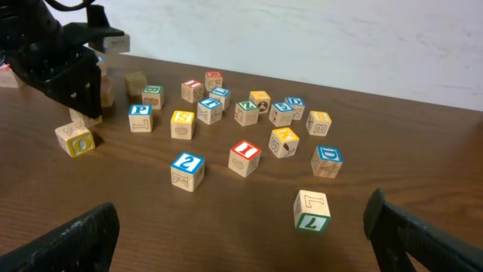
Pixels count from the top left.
Question: On the horizontal interval spanning the centers of the block near [189, 165] and the yellow-faced cube near [74, 135], which end, right or left, is the block near [189, 165] at?
[1] right [2] left
Answer: 1

Question: Seen from the camera, in which direction would pushing the block near [189, 165] sideways first bring it nearer to the yellow-faced cube near [74, 135]: right or left?
[1] left [2] right
Answer: 1

